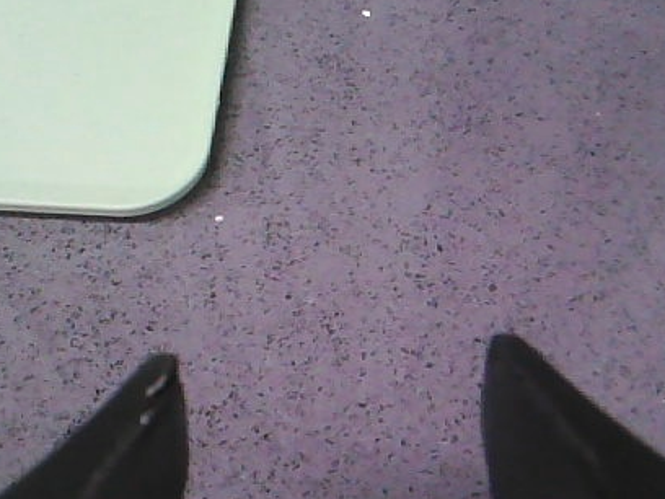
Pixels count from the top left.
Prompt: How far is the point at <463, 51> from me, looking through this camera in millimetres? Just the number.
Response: 397

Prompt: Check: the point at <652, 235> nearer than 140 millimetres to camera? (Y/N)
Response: N

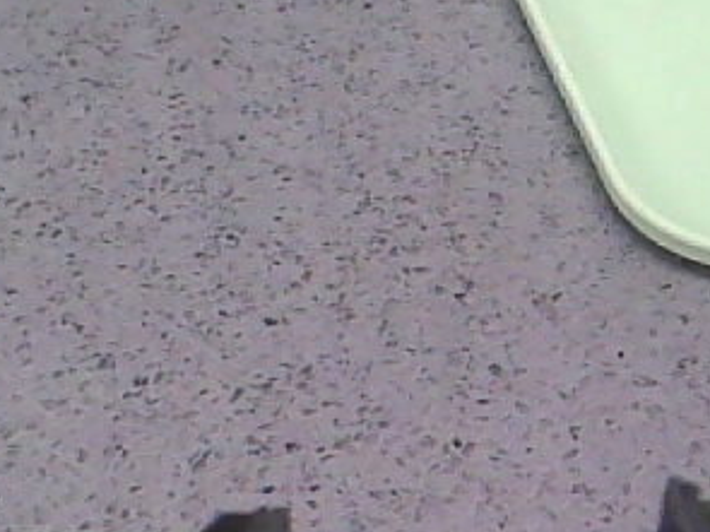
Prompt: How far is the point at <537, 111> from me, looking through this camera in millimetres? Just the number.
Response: 315

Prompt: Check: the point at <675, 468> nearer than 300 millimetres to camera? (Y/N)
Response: Y

